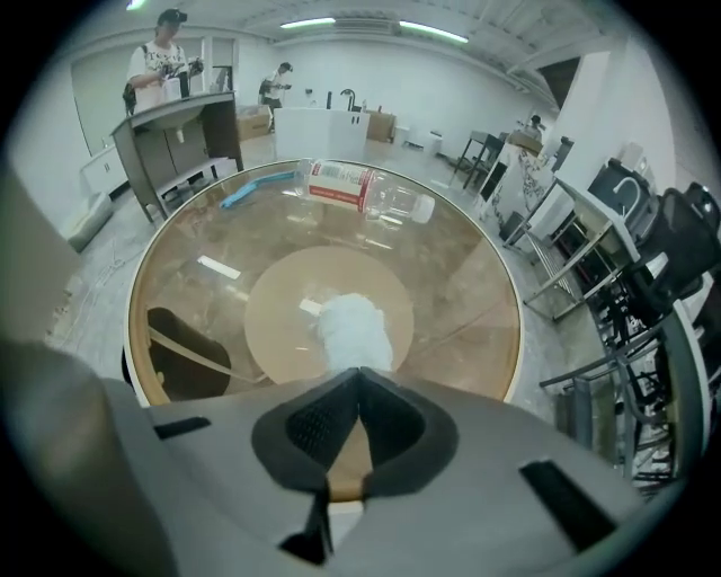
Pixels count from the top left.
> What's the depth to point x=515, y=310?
Point x=515, y=310 sits about 19 cm away.
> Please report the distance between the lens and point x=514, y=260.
I'd say 113 cm.
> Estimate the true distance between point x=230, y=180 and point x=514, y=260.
181 cm or so.
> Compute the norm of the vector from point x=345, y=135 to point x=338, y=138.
Roughly 18 cm in a straight line.
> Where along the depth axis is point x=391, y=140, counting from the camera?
Close to 325 cm.
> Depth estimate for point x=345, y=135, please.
Approximately 161 cm.
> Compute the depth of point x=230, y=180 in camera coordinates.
Maybe 28 cm.
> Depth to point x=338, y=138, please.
It's 151 cm away.
